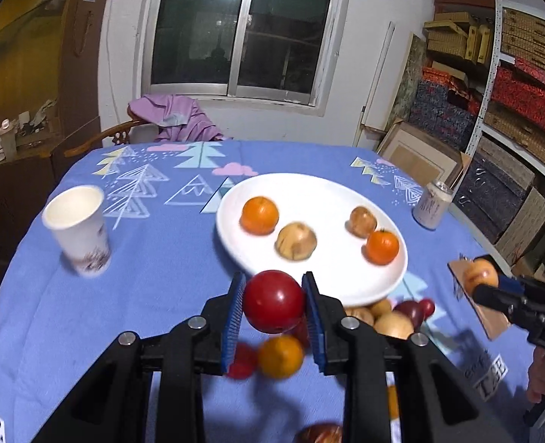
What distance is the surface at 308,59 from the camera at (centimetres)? 121.4 centimetres.
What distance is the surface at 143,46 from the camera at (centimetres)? 89.2 centimetres.
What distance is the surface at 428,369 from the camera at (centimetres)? 4.7 centimetres.
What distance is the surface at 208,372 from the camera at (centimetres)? 6.3 centimetres.
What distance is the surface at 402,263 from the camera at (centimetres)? 25.6 centimetres.
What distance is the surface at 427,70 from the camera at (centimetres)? 112.7 centimetres.
